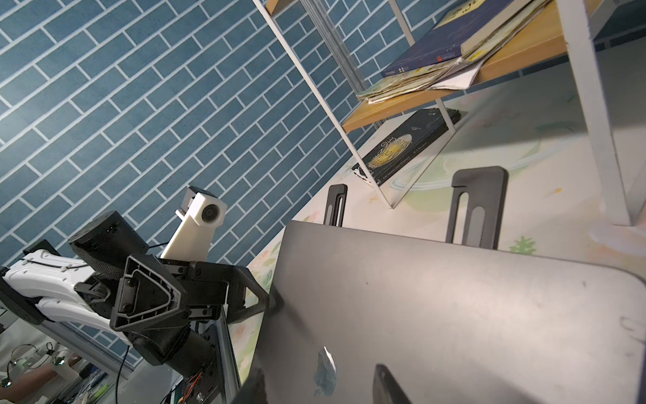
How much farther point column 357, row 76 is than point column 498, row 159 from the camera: 0.513 m.
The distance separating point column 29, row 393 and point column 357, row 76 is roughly 1.519 m.
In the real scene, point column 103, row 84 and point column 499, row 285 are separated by 0.824 m, point to point.
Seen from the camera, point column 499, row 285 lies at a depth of 0.118 m.
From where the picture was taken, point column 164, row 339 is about 0.400 m away.
